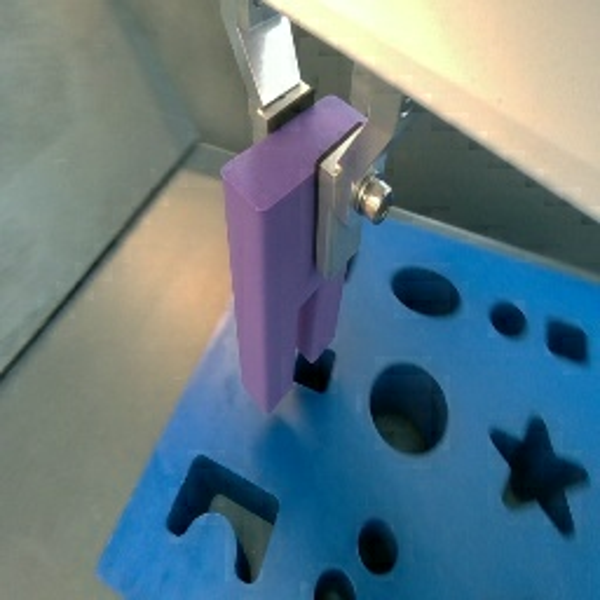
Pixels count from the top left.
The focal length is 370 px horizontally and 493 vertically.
Input: Please report how much more distance separates the camera from pixel column 345, row 378 than from pixel column 324, row 289. Answer in centimetres.
Output: 4.7 cm.
Input: Identify the one closer to the camera: pixel column 441, row 362 or pixel column 502, row 256.
Output: Pixel column 441, row 362.
Input: camera distance: pixel column 420, row 345 less than pixel column 317, row 240? Answer yes or no.
Output: No.
Input: Find the distance between pixel column 312, row 495 and the camera. Answer in centimetres.
Output: 18.2 cm.
Input: Could you work out the distance between pixel column 312, row 495 and pixel column 345, row 378 (centimetres)?
Output: 5.4 cm.
Input: What's the spatial distance between pixel column 317, row 240 and pixel column 441, row 362 (centimetres)?
Output: 11.9 cm.
